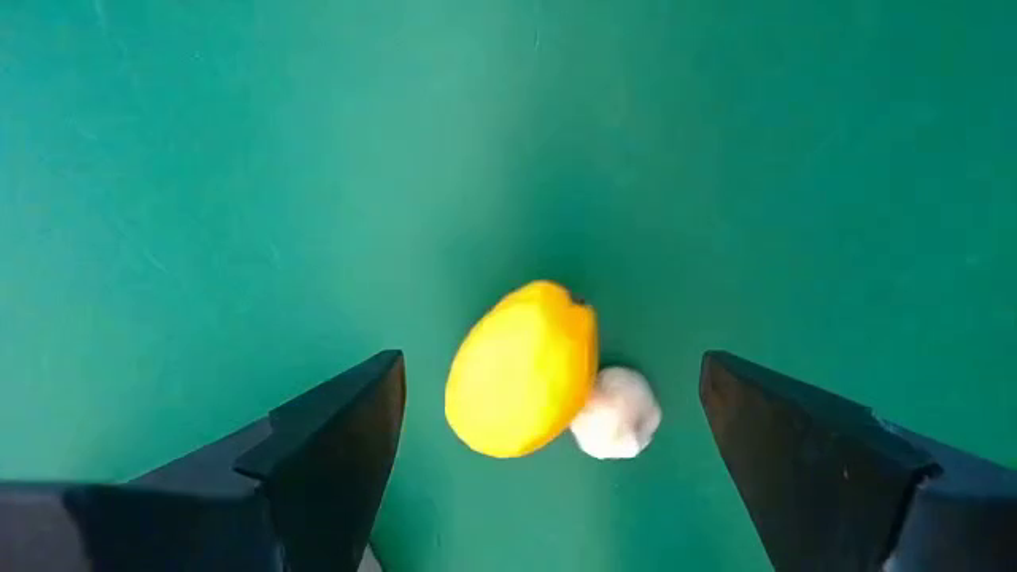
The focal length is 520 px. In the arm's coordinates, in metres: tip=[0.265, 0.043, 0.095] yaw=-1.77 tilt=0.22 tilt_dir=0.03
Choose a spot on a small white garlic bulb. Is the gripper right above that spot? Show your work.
Small white garlic bulb: pixel (614, 415)
Going straight down, the gripper lands at: (553, 320)
Offset right in the image ≈ 0.023 m
Offset up in the image ≈ -0.039 m
Image right, in the arm's axes = (cos(yaw), sin(yaw)) = (cos(-1.77), sin(-1.77)) = (-0.198, -0.980)
Image up, in the arm's axes = (-sin(yaw), cos(yaw)) = (0.980, -0.198)
Move = offset right × image right + offset up × image up = 0.023 × (-0.198, -0.980) + (-0.039) × (0.980, -0.198) = (-0.043, -0.015) m
New position = tip + move = (0.265, 0.043) + (-0.043, -0.015) = (0.222, 0.028) m
Distance to move = √((-0.043)² + (-0.015)²) = 0.046 m
Lined up (within 0.02 m)? 0.046 ≥ 0.02, so no
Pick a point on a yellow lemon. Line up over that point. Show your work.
Yellow lemon: pixel (522, 369)
Going straight down, the gripper lands at: (553, 320)
Offset right in the image ≈ -0.011 m
Offset up in the image ≈ -0.016 m
Image right, in the arm's axes = (cos(yaw), sin(yaw)) = (cos(-1.77), sin(-1.77)) = (-0.198, -0.980)
Image up, in the arm's axes = (-sin(yaw), cos(yaw)) = (0.980, -0.198)
Move = offset right × image right + offset up × image up = -0.011 × (-0.198, -0.980) + (-0.016) × (0.980, -0.198) = (-0.014, 0.014) m
New position = tip + move = (0.265, 0.043) + (-0.014, 0.014) = (0.251, 0.057) m
Distance to move = √((-0.014)² + 0.014²) = 0.01980 m
Lined up already (within 0.02 m)? 0.01980 < 0.02, so yes
